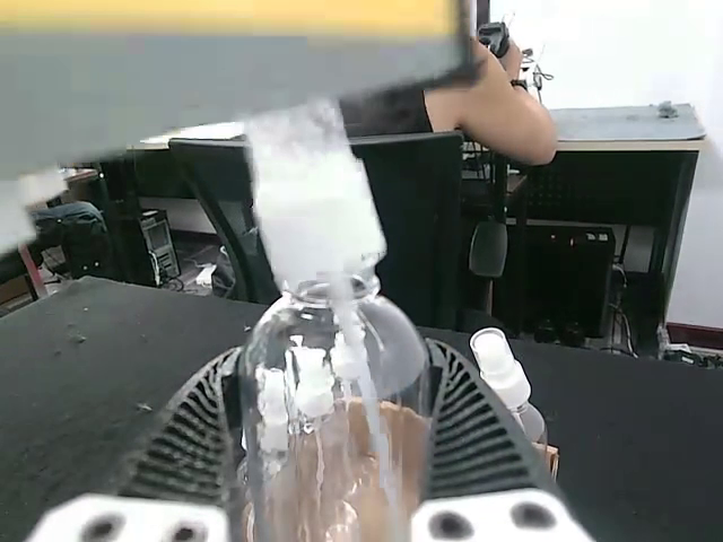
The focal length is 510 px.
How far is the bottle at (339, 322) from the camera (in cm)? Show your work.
Actual size ~ 3.6 cm
Opposite edges: (258, 322), (411, 322)
Size in pixels = 411 - 258 = 153 px
Depth = focal length * actual size / size in pixels = 510 * 3.6 / 153 = 12.0 cm
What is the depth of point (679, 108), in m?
1.713
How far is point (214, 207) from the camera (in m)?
0.873
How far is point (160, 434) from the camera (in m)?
0.094
